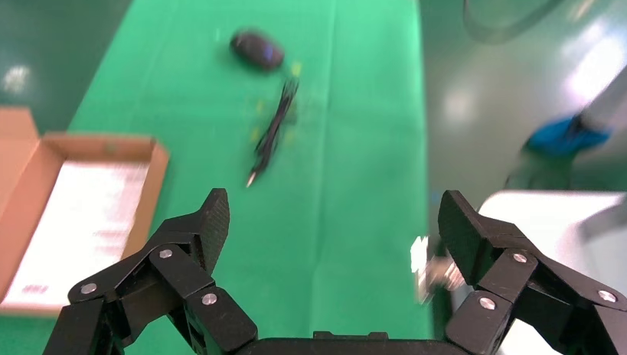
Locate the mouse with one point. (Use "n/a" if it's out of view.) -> (256, 49)
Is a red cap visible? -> No
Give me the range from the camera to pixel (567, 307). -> About 3.7 inches
